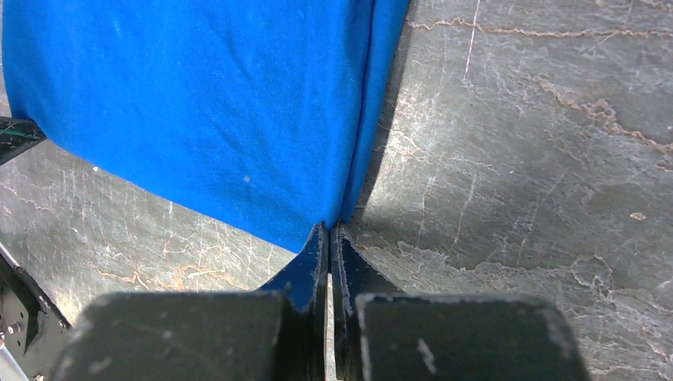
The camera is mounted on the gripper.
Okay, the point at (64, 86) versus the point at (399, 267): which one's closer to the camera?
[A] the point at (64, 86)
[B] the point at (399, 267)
B
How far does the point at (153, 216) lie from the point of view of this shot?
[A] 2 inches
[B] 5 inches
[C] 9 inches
C
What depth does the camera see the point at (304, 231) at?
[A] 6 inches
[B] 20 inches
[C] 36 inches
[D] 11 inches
A
